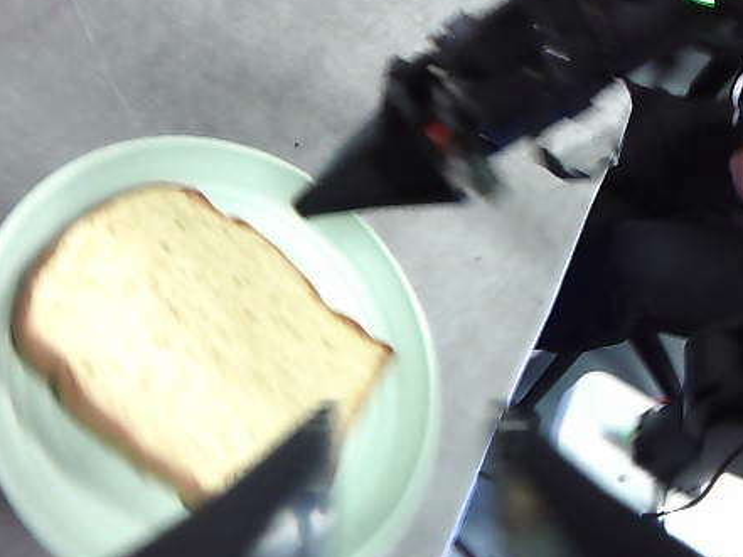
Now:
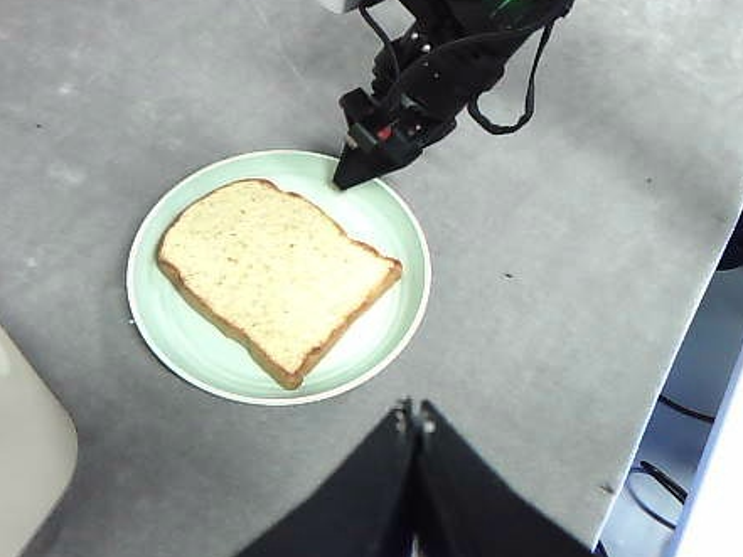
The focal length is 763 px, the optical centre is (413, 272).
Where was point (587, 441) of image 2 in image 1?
[411, 521]
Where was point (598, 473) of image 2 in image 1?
[420, 555]
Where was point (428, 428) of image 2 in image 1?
on the gripper
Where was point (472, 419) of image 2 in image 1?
hidden
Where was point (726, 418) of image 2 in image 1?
hidden
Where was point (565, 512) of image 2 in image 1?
out of view
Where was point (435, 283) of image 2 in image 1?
hidden
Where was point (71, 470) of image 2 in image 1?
out of view
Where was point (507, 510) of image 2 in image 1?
on the gripper
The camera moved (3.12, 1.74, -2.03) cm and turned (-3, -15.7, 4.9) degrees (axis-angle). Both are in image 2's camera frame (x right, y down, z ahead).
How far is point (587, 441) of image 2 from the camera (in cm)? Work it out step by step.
In image 1: (411, 521)
Lens distortion: small
Without the rotation = (411, 521) rotated by (3, 15.7, -4.9) degrees = (644, 477)
Disparity in x = 644 - 587 = 57 px
Pixels from centre = 644 - 413 = 231 px
Depth = (focal length · move right - pixels from centre · move ahead) / disparity = (763 · 3.12 - 231 · (-2.03)) / 57 = (2380.56 - (-468.93)) / 57 = 2849.49 / 57 = 50.0 cm
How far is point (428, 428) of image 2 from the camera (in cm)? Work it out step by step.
In image 1: it moves with the camera, so can't triangulate
Depth ≈ 11.8 cm
